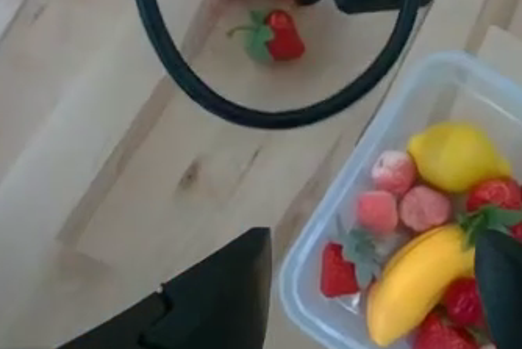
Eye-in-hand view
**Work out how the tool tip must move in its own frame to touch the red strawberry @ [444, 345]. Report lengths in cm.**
5.3 to the right, then 13.4 down, then 13.0 forward

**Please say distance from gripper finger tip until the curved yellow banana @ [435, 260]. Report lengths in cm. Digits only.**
18.1

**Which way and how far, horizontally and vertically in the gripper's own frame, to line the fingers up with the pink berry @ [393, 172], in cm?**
2.7 to the right, then 5.4 down

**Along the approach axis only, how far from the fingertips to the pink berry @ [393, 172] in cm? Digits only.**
18.5

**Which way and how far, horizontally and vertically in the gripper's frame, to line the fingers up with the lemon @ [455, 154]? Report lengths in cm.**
6.3 to the right, then 4.1 down

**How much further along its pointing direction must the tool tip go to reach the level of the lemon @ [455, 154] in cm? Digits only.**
18.2

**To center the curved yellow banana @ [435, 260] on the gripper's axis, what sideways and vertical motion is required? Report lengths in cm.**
4.8 to the right, then 9.2 down

